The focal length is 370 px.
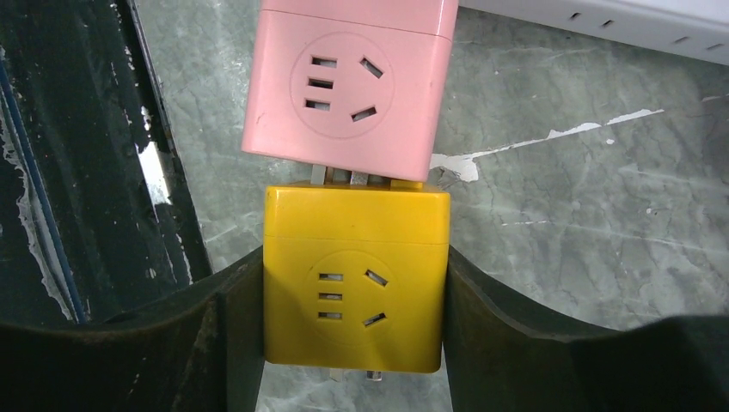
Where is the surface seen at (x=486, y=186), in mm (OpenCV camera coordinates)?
(52, -8, 170)

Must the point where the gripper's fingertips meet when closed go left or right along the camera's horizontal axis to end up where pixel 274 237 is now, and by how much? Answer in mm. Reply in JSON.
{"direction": "left", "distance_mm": 24}

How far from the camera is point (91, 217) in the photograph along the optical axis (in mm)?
180

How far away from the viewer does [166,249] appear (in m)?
0.180

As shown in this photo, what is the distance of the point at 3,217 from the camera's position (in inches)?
7.03

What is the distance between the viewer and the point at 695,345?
3.4 centimetres

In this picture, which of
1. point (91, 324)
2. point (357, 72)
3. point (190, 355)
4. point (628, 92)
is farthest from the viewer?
point (91, 324)

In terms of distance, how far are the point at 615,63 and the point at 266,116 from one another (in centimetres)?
15.1

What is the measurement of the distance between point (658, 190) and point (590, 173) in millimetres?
31

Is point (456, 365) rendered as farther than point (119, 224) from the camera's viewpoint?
No

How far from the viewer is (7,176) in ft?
0.579

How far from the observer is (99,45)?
0.172 m

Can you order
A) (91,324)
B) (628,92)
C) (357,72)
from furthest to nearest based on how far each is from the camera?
(91,324) → (628,92) → (357,72)

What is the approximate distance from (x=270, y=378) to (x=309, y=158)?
128 millimetres

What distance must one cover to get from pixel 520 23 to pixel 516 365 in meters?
0.150

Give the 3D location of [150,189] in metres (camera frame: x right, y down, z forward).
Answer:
(-0.106, -0.007, 0.178)

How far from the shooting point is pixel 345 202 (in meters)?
0.114

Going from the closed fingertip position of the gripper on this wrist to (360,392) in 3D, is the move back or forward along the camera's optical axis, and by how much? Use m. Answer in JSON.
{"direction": "forward", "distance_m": 0.034}

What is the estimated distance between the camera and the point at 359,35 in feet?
0.356

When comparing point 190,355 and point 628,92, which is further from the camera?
point 628,92

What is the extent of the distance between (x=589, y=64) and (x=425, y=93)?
10.0 cm

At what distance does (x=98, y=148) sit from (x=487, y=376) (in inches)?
7.63

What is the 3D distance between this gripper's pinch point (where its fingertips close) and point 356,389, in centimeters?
8.0

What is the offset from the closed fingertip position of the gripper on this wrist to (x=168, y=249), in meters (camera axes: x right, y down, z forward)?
(-0.093, 0.003, 0.031)

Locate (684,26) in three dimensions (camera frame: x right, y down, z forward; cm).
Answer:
(11.4, -6.5, 13.4)

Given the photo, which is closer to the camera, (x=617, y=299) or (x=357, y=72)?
(x=357, y=72)

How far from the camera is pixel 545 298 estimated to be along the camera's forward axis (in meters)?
0.174
